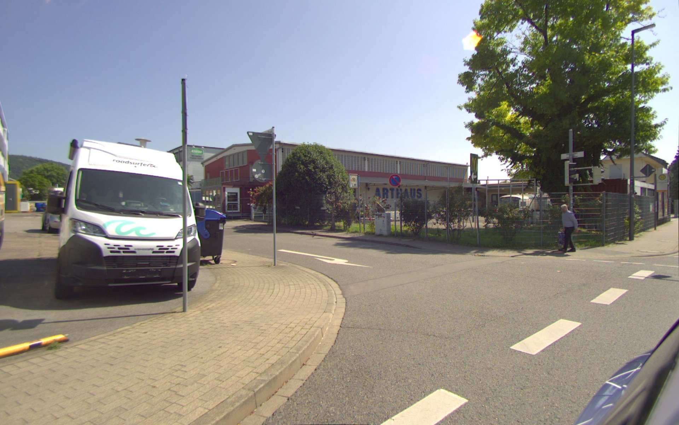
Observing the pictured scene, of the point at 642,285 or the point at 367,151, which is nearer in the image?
the point at 642,285

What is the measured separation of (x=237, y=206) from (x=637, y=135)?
3221cm

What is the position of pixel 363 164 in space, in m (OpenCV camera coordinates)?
(3.63, -5.41, 44.89)

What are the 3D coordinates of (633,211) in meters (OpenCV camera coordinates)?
(13.52, 0.15, 15.89)

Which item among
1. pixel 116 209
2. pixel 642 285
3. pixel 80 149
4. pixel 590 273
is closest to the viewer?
pixel 116 209

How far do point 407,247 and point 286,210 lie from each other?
12.2 meters

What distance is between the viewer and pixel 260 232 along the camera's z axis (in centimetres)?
2087

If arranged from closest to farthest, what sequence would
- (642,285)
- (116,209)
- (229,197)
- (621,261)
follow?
(116,209)
(642,285)
(621,261)
(229,197)

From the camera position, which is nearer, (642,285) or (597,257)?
(642,285)

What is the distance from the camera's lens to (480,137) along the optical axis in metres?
24.2

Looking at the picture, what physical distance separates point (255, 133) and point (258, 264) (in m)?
3.46

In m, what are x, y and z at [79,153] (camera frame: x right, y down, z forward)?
(-4.50, -0.93, 6.18)

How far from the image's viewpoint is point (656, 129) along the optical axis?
16.1 m

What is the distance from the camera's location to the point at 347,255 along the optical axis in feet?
37.4

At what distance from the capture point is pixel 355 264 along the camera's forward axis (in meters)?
9.83

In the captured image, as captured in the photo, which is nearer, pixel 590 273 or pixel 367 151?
pixel 590 273

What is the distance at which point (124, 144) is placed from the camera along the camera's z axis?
280 inches

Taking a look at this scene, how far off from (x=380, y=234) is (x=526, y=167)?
36.1ft

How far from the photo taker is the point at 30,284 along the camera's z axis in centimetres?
612

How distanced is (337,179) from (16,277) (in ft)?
56.8

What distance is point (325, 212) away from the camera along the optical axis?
72.0ft

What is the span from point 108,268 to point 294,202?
61.9ft

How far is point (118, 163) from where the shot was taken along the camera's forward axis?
21.0 ft
